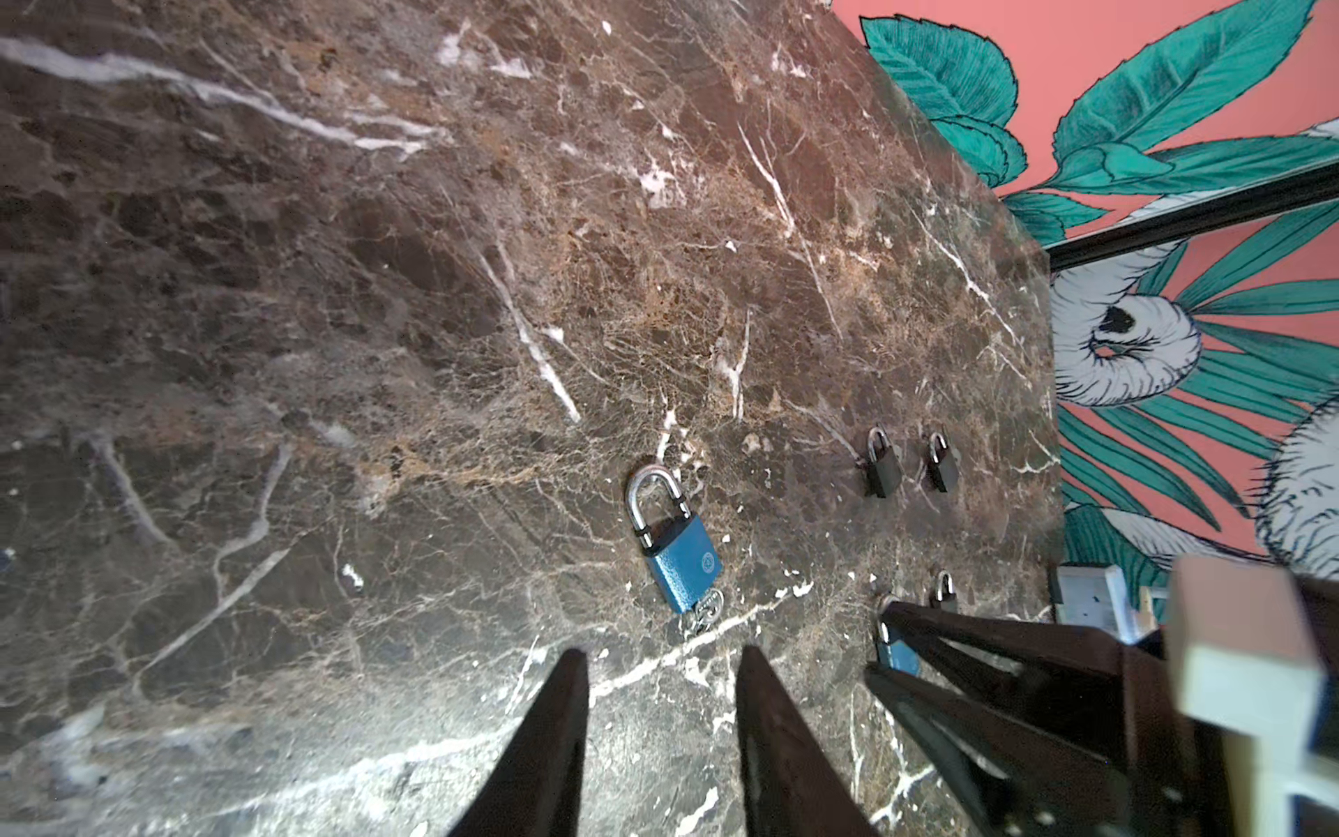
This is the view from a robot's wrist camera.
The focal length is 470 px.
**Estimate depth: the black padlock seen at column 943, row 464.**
around 43.3 cm

